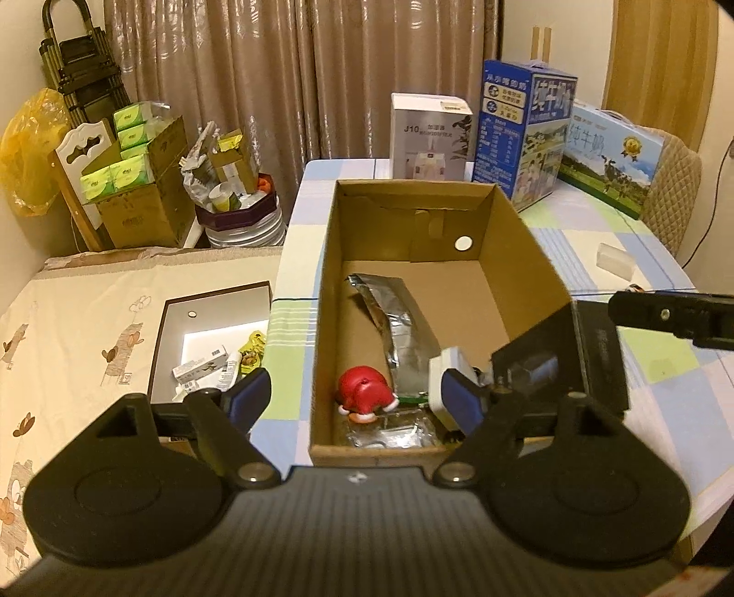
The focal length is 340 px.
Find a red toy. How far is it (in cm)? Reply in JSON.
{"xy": [364, 394], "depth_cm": 27.4}
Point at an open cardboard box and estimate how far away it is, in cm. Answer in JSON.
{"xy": [518, 239], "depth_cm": 35.1}
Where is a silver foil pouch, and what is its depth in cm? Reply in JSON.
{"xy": [399, 322], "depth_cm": 33.2}
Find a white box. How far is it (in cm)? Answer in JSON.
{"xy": [429, 138], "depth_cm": 53.0}
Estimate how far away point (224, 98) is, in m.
1.377
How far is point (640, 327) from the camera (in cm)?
13.1
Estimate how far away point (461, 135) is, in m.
0.521
